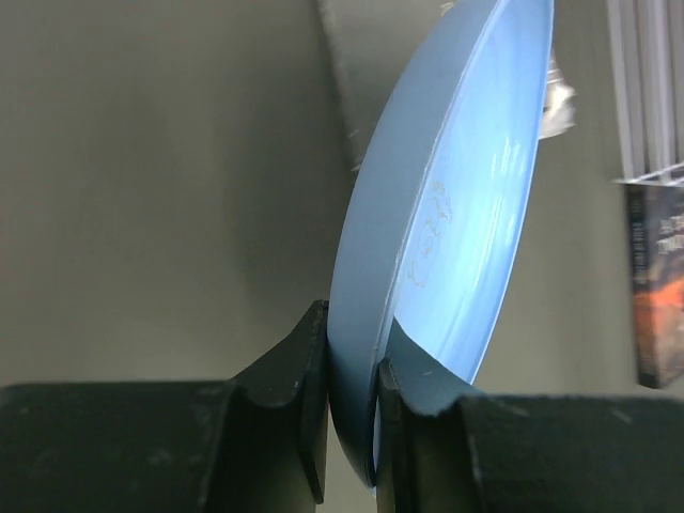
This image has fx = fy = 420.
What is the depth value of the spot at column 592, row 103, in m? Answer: ~0.362 meters.
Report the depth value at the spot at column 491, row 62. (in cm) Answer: ~18.4 centimeters.
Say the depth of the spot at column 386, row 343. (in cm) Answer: ~9.3 centimeters.
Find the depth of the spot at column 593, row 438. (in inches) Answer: ~1.2 inches.
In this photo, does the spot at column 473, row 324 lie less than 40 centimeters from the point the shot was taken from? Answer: Yep.
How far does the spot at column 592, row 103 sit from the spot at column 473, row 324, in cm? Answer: ~25.7 centimeters.
